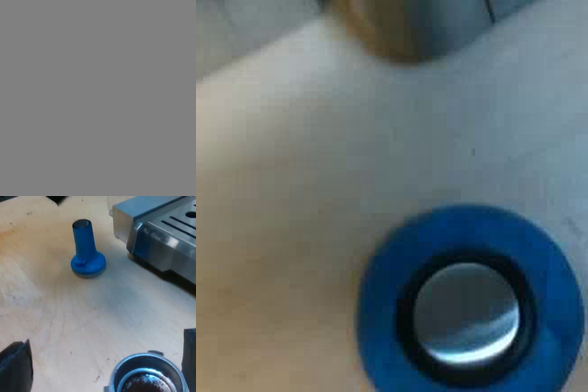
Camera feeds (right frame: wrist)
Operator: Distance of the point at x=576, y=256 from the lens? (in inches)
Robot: Roughly 9.9 in
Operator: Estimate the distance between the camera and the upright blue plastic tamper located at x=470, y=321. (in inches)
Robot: Roughly 9.8 in
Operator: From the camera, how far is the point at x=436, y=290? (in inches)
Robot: Roughly 9.9 in
